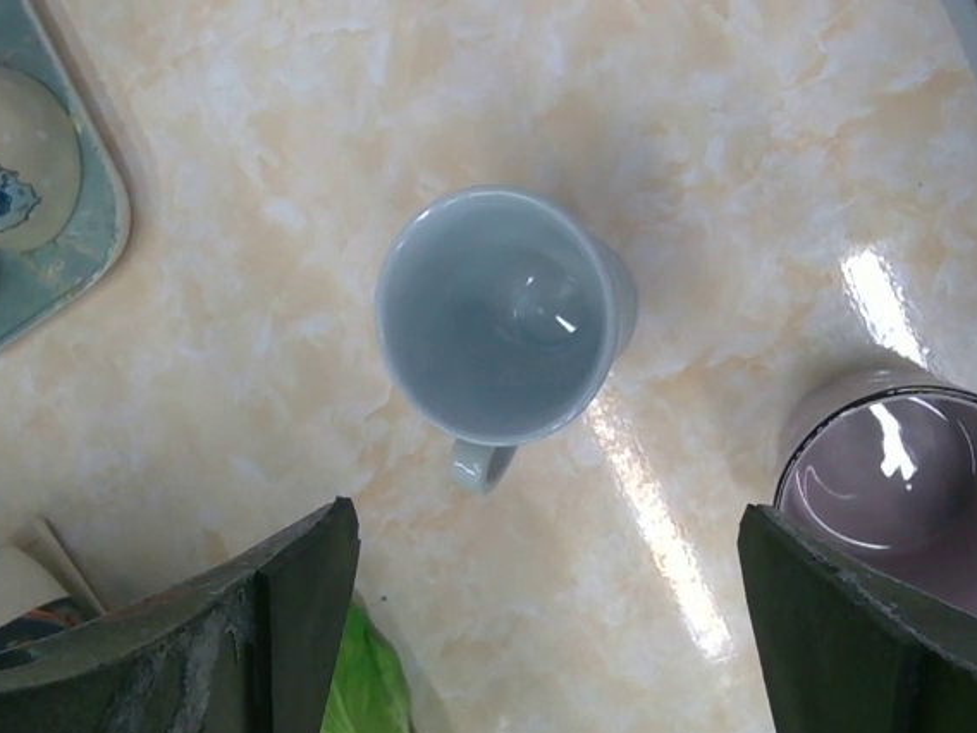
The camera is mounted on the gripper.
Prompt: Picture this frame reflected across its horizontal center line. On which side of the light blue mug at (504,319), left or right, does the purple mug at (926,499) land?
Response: right

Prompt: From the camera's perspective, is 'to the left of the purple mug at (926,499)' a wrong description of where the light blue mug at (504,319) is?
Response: no

